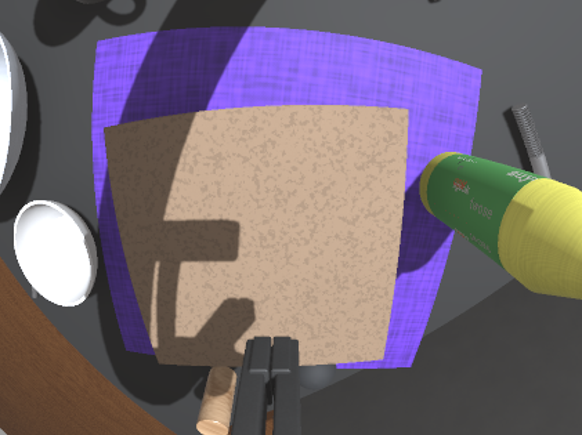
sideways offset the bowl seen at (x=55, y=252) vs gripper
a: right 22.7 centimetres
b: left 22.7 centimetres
b

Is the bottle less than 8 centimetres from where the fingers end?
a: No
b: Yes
a

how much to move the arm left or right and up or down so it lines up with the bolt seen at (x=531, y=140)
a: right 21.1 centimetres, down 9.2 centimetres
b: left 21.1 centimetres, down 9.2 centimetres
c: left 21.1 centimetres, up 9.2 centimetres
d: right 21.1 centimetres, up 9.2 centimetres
d

